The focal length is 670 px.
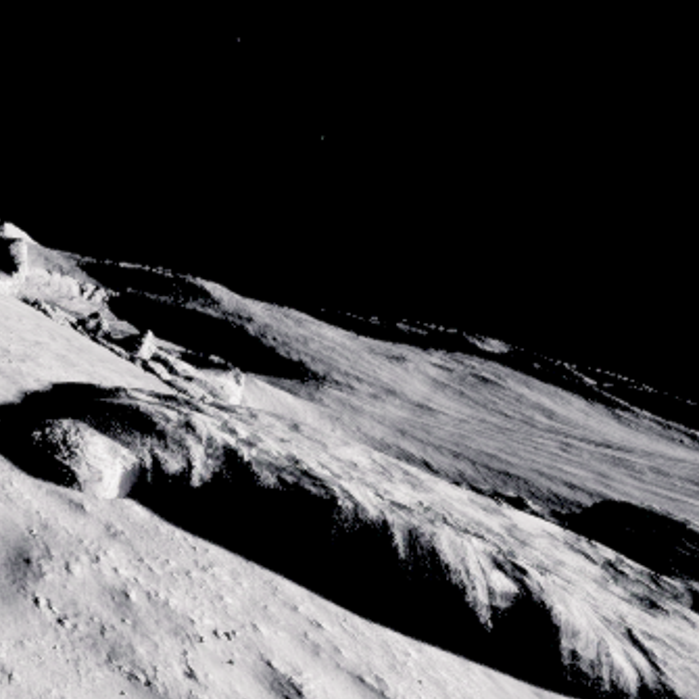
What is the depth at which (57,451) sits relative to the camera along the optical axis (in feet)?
20.2

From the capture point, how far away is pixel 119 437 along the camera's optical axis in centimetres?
706

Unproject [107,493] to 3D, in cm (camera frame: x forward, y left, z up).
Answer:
(631, 230, -132)

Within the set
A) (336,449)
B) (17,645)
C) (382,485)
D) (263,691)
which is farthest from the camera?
(336,449)

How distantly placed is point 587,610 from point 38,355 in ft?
31.2

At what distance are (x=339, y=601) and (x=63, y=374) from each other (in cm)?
651

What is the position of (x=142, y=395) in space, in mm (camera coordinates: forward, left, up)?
(9154, 2889, -603)

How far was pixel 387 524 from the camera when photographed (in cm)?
802

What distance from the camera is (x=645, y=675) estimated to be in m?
9.76

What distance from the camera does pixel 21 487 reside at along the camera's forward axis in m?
5.46

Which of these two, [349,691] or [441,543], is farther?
[441,543]

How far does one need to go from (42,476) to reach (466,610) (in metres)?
4.81

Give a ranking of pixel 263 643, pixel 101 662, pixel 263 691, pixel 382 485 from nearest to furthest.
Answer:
pixel 101 662, pixel 263 691, pixel 263 643, pixel 382 485

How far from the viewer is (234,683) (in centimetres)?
449

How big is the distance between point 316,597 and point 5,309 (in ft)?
42.0

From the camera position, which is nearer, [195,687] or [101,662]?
[101,662]

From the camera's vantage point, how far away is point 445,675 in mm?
6836

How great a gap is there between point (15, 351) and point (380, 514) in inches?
266

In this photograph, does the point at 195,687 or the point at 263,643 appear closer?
the point at 195,687

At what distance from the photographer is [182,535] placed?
650 cm

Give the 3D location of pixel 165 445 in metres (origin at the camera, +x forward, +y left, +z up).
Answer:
(7.29, 2.03, -1.01)

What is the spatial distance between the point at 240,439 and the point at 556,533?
1201 cm

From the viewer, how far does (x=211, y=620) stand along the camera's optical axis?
5144mm
